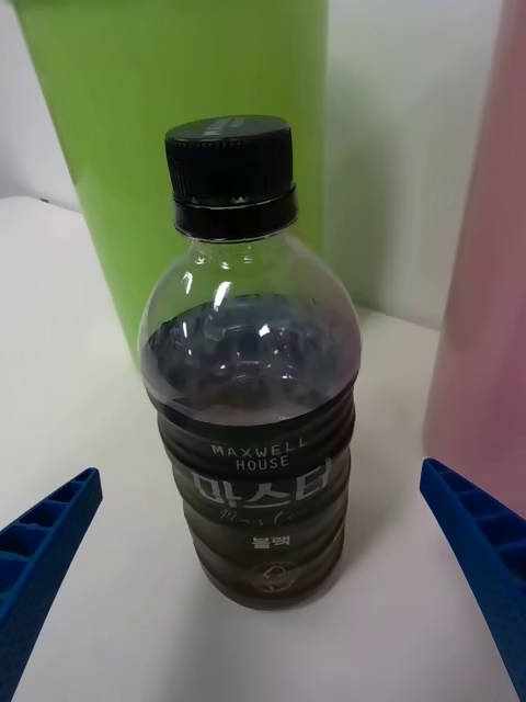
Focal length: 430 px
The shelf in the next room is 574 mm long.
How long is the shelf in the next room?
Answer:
574 mm
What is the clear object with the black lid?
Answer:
A Maxwell House coffee bottle
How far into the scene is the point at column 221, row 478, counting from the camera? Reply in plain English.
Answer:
The distance between the lens and the point at column 221, row 478 is 5.0 inches.
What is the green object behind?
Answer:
The green object is behind the bottle.
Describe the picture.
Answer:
A partly full Maxwell House bottle of dark liquid stands on a white surface between blue gripper fingers, with a green object and a pink object behind it.
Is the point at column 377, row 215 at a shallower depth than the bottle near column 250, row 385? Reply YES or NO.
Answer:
NO
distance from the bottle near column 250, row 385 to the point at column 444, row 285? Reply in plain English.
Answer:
Taking depth into account, the bottle near column 250, row 385 and the point at column 444, row 285 are 10.5 inches apart.
